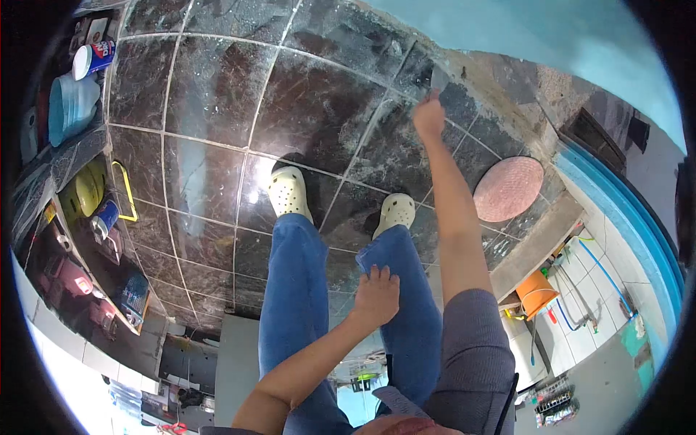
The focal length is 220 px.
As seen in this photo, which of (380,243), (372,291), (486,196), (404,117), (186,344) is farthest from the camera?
(186,344)

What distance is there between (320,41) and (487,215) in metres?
0.926

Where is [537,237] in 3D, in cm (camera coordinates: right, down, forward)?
(113.0, 15.6, 101.7)

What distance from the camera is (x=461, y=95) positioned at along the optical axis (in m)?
0.540

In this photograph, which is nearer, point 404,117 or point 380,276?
point 380,276

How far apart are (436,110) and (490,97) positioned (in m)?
0.333

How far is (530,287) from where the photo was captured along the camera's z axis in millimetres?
1302

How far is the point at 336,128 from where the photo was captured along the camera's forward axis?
57.9cm

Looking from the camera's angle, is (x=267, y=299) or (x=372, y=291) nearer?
(x=372, y=291)

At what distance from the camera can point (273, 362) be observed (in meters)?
0.336

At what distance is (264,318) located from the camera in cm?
40.3

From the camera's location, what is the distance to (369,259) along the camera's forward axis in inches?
28.20

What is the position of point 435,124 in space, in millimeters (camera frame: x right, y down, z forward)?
(169, -180, 410)

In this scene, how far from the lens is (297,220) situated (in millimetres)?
612

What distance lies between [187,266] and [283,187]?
708 millimetres

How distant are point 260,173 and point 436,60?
23.84 inches

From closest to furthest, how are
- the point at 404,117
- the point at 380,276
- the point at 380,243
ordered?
the point at 380,276
the point at 404,117
the point at 380,243

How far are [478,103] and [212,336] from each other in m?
2.197

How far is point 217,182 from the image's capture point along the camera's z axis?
616 millimetres

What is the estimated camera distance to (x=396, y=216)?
0.719 metres

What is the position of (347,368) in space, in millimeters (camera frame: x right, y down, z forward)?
(-89, 2360, 2788)

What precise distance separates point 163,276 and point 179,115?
88.8 centimetres
